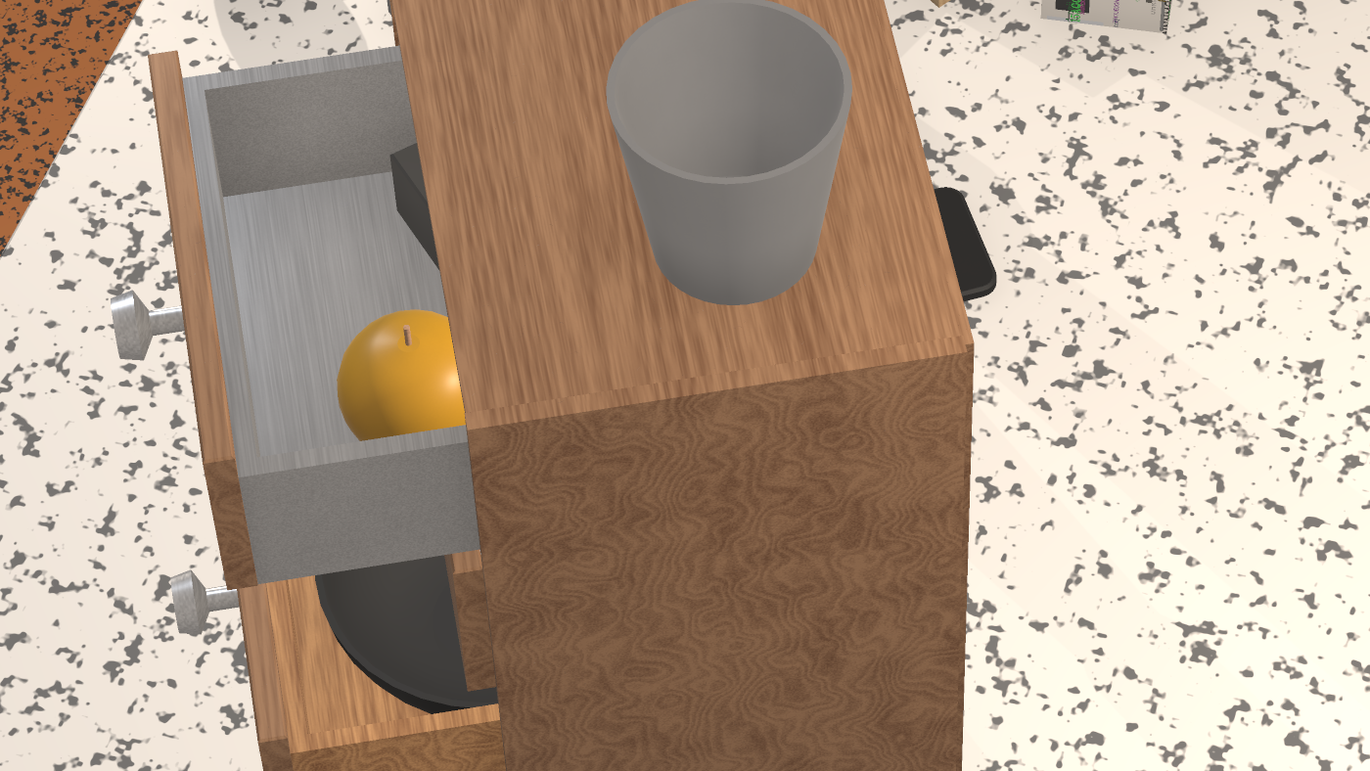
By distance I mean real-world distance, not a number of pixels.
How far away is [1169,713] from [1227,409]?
0.602 ft

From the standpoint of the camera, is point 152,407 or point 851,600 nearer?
point 851,600

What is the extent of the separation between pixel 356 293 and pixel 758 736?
24.7 cm

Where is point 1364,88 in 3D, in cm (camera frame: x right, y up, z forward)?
(35.6, 15.6, 245.4)

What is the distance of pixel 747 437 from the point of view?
176.4 centimetres

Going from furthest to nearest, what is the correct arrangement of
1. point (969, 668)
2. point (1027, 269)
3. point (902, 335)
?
point (1027, 269)
point (969, 668)
point (902, 335)

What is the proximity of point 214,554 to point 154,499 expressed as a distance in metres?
0.05

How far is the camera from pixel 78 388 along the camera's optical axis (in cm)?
236.2

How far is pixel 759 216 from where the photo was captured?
1.71 m

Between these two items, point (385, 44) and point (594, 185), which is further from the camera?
point (385, 44)

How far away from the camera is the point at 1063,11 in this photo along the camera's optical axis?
2481 millimetres

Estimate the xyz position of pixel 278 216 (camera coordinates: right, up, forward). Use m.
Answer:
(-0.166, 0.069, 1.915)

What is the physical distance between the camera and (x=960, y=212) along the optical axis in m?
2.40

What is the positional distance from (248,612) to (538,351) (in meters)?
0.24

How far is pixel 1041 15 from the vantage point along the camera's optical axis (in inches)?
97.91

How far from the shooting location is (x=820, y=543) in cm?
182.7

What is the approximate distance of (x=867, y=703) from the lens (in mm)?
1925
